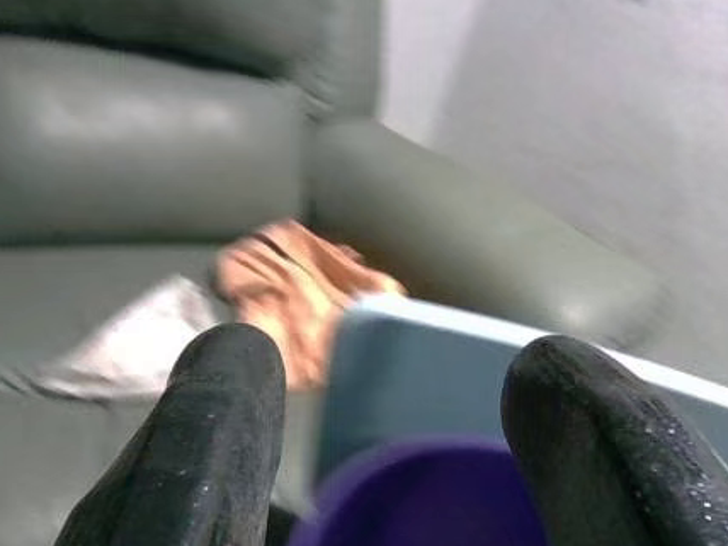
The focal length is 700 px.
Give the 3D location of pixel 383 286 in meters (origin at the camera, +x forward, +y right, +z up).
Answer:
(0.862, 0.025, -0.018)

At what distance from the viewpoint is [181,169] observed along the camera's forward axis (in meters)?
0.916

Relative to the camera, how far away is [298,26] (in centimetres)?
102.2

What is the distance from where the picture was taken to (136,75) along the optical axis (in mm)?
907

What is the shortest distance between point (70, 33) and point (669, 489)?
95.9cm

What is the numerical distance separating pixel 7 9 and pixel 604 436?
0.949 m

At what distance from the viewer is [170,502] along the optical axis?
5.9cm

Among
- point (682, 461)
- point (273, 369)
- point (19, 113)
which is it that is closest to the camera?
point (682, 461)

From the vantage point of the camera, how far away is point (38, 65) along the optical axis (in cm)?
85.3

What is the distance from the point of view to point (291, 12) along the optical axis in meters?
1.000

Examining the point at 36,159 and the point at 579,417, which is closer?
the point at 579,417

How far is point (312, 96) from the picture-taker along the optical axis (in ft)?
3.585

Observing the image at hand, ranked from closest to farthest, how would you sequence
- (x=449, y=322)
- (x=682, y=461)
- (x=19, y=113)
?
1. (x=682, y=461)
2. (x=449, y=322)
3. (x=19, y=113)

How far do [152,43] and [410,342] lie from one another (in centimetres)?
64.2

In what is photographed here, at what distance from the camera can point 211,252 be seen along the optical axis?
941 mm

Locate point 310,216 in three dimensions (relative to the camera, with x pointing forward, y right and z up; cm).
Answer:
(106.5, -8.2, 8.5)

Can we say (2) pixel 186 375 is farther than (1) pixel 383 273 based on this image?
No

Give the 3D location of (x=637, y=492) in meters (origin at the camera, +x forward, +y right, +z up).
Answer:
(0.065, 0.026, -0.021)

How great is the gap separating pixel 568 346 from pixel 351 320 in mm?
389

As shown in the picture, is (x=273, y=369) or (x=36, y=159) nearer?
(x=273, y=369)

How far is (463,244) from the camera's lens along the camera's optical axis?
892 millimetres

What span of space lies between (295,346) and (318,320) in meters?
0.049

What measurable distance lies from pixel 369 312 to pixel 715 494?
1.372ft
